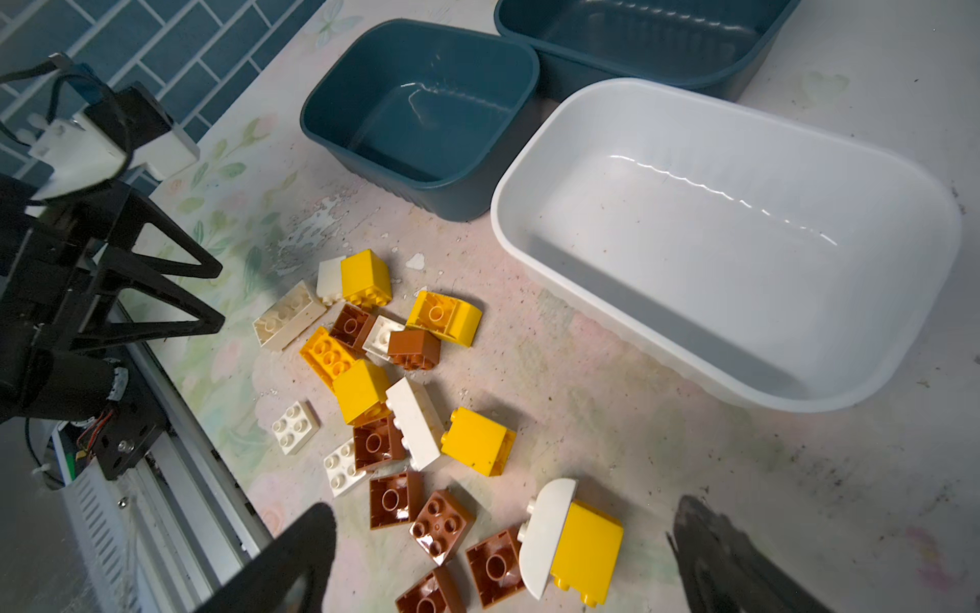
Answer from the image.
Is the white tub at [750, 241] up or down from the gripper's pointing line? up
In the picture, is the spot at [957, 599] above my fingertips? no
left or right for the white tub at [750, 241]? right
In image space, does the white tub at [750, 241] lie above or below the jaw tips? above
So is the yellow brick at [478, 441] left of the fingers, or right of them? left
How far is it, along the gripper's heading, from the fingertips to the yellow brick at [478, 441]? 11.3 centimeters
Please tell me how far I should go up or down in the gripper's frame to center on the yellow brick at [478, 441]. 8.6 centimeters down
